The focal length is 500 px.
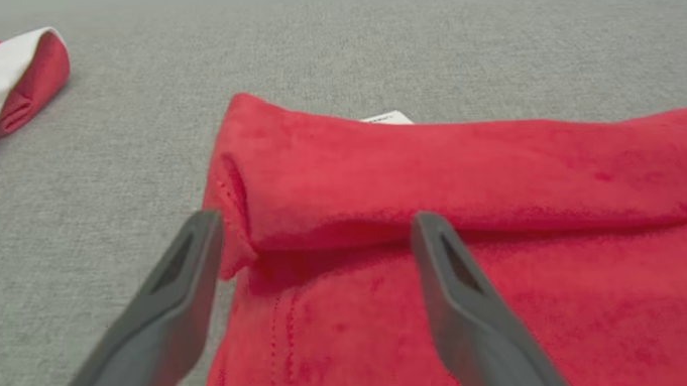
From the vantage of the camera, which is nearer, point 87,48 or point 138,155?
point 138,155

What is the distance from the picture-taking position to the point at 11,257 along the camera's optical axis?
0.174 m

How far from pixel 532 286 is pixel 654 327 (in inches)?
1.31

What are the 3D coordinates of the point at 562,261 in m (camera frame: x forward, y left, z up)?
(0.151, -0.066, -0.021)

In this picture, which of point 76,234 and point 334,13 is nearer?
point 76,234

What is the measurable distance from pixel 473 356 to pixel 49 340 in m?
0.135

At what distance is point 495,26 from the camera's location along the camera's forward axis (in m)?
0.280

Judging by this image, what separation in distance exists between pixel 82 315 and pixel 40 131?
0.401ft

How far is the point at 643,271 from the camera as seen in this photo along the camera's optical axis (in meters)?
0.147

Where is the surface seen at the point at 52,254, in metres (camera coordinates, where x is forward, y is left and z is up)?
(0.174, 0.105, -0.022)

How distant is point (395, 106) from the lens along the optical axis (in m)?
0.228

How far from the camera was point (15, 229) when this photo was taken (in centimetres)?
18.4

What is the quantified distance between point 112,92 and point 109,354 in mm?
222

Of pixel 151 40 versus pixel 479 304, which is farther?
pixel 151 40

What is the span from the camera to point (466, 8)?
30.1cm

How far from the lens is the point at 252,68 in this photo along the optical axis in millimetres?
269

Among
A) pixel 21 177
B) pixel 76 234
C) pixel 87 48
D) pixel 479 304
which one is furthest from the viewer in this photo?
pixel 87 48

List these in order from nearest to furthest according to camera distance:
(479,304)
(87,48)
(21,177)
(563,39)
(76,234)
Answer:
(479,304) → (76,234) → (21,177) → (563,39) → (87,48)

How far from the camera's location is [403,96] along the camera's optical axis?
0.234 metres

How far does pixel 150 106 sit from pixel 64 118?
0.043m

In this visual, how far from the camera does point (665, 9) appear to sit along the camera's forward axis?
0.941ft

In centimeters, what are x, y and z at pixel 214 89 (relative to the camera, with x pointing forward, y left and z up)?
(25.3, 6.7, 5.4)

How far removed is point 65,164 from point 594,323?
8.34 inches
